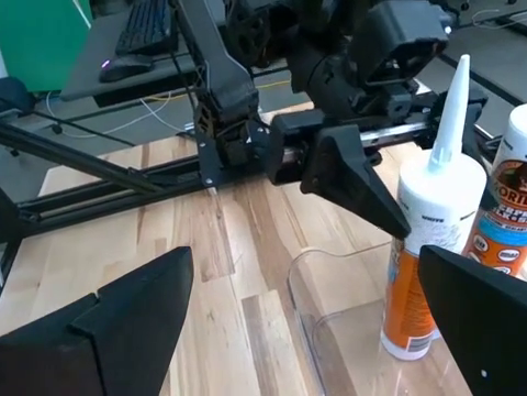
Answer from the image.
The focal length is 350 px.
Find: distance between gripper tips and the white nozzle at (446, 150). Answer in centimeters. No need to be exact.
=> 13 centimeters
